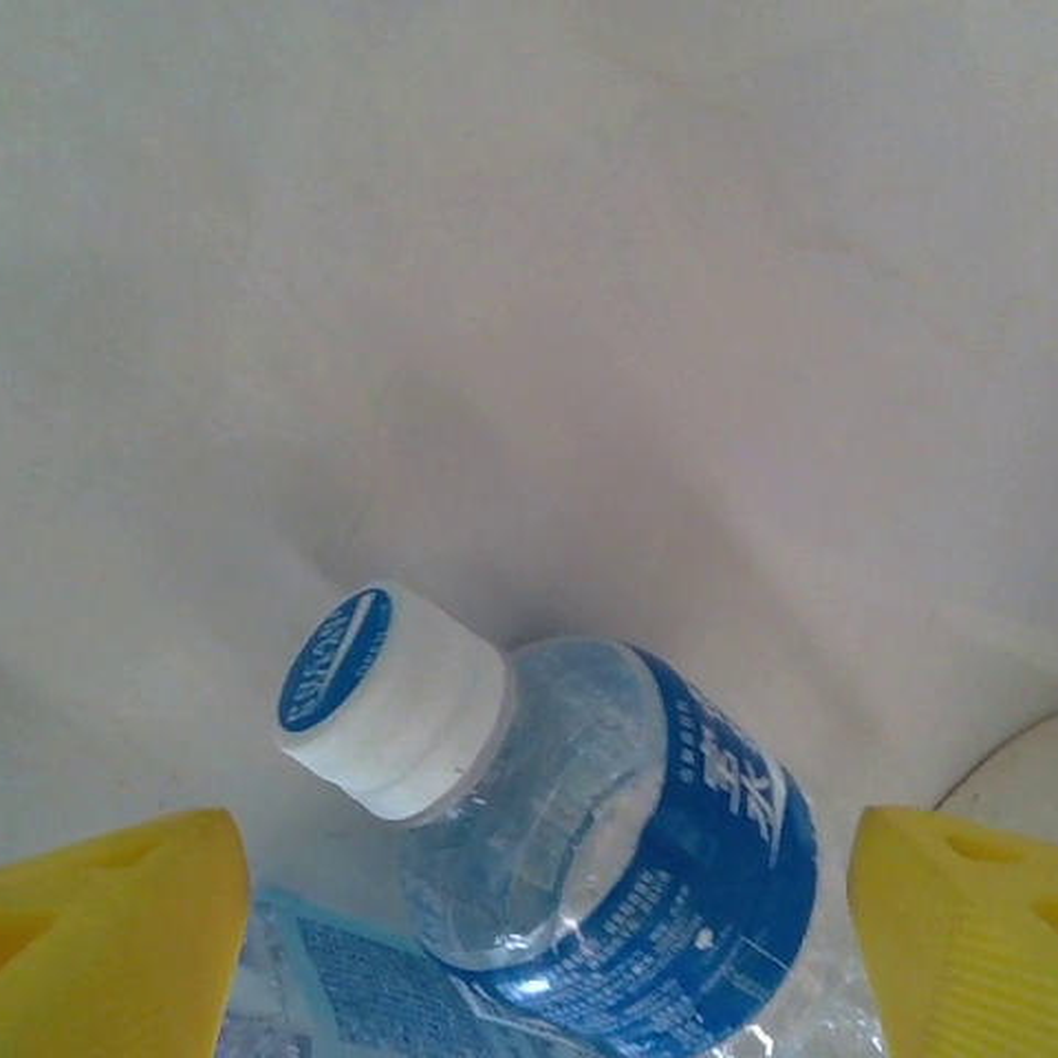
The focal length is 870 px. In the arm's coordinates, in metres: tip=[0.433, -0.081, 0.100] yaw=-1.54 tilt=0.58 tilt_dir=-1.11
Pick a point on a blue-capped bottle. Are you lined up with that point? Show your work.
Blue-capped bottle: at (613, 880)
Spot straight below the gripper: (425, 737)
Gap right in the picture ≈ 0.021 m
Gap up in the picture ≈ -0.022 m
Picture right, in the arm's axes = (cos(yaw), sin(yaw)) = (cos(-1.54), sin(-1.54)) = (0.031, -1.000)
Picture up, in the arm's axes = (-sin(yaw), cos(yaw)) = (1.000, 0.031)
Move = gap right × picture right + gap up × picture up = 0.021 × (0.031, -1.000) + (-0.022) × (1.000, 0.031) = (-0.021, -0.022) m
New position = tip + move = (0.433, -0.081) + (-0.021, -0.022) = (0.412, -0.103) m
Distance to move = √((-0.021)² + (-0.022)²) = 0.030 m
Lined up (within 0.02 m)? 0.030 ≥ 0.02, so no
